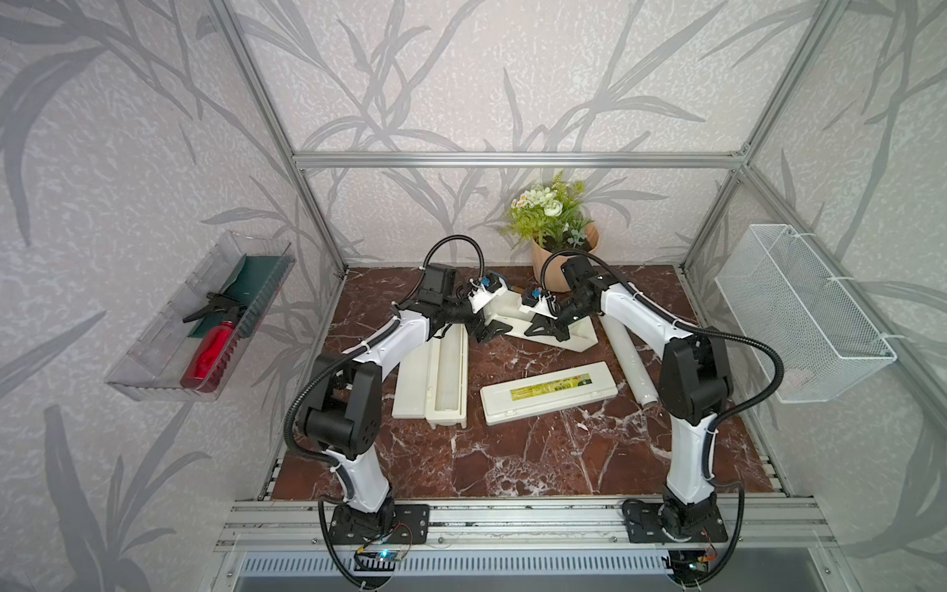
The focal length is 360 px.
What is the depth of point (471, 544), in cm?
73.7
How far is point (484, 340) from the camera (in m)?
0.806
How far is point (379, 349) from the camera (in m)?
0.547
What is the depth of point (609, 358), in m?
1.008
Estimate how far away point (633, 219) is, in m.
1.147
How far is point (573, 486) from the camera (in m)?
0.799
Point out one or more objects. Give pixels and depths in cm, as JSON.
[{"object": "right cream dispenser lid", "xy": [564, 388], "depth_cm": 91.5}, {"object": "green folded cloth", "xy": [269, 271], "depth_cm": 71.4}, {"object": "green artificial plant", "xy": [556, 213], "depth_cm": 93.8}]
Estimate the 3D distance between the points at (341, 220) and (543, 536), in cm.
100.4
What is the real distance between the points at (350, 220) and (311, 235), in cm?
12.3
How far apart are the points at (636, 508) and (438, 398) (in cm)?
48.6
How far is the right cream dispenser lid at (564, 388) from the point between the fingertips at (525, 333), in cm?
17.5
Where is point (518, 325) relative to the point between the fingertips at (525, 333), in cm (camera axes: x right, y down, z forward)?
-1.9, -2.2, -3.2
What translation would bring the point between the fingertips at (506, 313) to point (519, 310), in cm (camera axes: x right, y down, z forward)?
2.7, -1.0, -7.9
